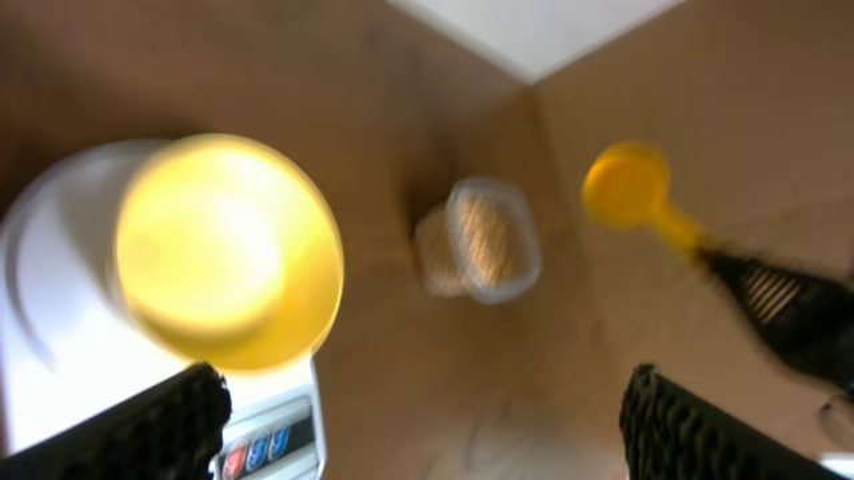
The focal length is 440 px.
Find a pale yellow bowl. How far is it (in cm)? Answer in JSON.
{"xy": [230, 259], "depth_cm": 24.6}
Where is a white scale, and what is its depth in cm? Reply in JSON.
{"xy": [82, 359], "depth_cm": 19.0}
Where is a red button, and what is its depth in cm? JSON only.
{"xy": [238, 455], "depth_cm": 24.5}
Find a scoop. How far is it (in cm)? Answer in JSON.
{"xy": [627, 182], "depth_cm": 37.6}
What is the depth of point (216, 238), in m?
0.239
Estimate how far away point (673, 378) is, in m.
0.823
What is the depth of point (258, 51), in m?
0.364
